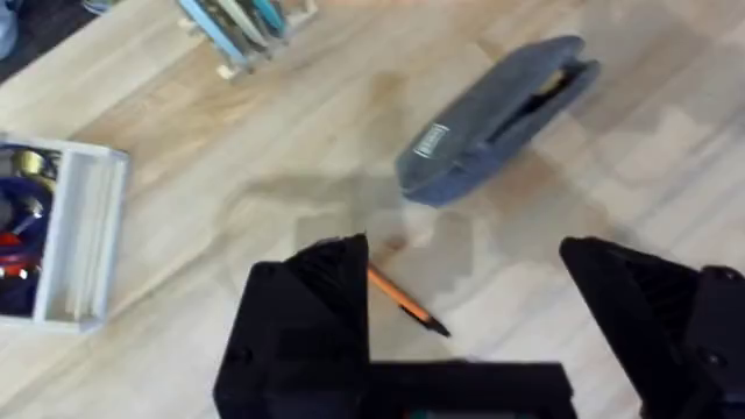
the bag at x=501, y=116 observed depth = 39.2 cm
line length the bag at x=501, y=116 to the orange pen at x=406, y=305 = 21.9 cm
the bag at x=501, y=116 max extent = 22.7 cm
the bag at x=501, y=116 width across = 8.4 cm
